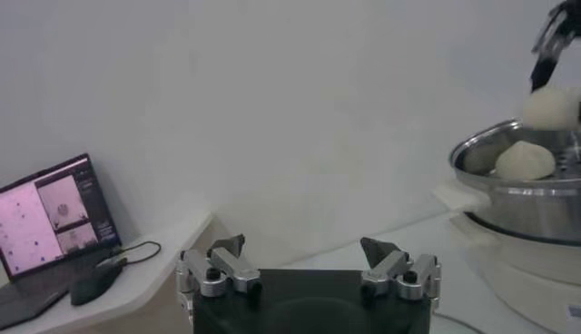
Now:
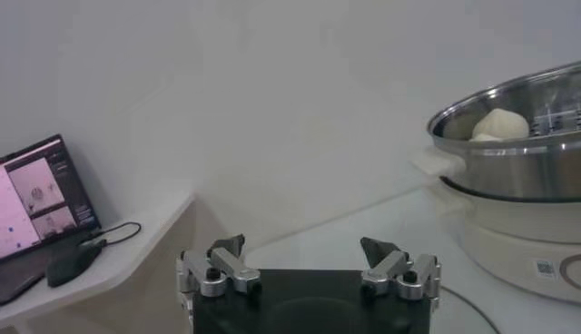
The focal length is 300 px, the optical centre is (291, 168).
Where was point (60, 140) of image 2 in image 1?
[87, 158]
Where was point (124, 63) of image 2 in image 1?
[151, 87]
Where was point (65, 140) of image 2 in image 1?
[92, 158]
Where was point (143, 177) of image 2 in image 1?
[164, 196]
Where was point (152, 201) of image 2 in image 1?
[171, 220]
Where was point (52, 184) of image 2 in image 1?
[77, 201]
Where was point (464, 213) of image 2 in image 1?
[488, 249]
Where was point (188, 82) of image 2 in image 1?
[211, 105]
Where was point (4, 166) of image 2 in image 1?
[34, 182]
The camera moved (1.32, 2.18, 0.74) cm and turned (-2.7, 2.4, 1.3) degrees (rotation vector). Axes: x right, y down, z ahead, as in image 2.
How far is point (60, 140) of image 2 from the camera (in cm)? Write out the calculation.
Match in image 1: (87, 158)
Lens distortion: small
With the camera's turn undone = (87, 158) rotated by (2.7, -2.4, -1.3) degrees = (67, 148)
Parallax in y = 148 - 140 = 8 px, too small to triangulate
Depth by eye ≈ 69.9 cm
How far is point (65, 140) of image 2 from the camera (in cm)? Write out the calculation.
Match in image 1: (92, 158)
Lens distortion: small
With the camera's turn undone = (92, 158) rotated by (2.7, -2.4, -1.3) degrees = (73, 148)
Parallax in x = 73 - 65 = 8 px, too small to triangulate
Depth by eye ≈ 72.5 cm
